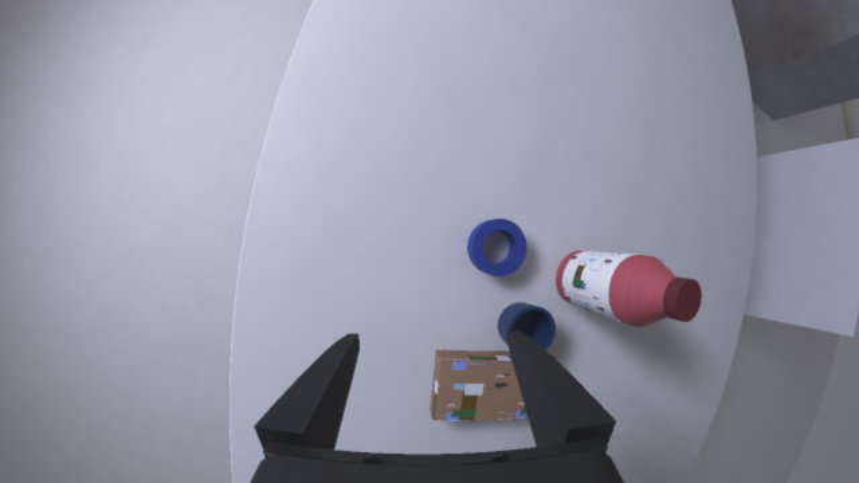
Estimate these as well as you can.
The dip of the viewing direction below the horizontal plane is 83 degrees.
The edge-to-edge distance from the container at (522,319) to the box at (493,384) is 5 mm.
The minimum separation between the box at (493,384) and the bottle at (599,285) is 55 mm.
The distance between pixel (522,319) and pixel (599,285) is 92 mm.
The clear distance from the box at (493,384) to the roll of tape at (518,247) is 76 mm.
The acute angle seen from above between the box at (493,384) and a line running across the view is 5 degrees.
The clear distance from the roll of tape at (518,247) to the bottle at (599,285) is 47 mm.
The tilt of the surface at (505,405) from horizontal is 0 degrees.
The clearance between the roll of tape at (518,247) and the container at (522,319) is 32 mm.
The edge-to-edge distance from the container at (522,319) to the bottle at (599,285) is 29 mm.
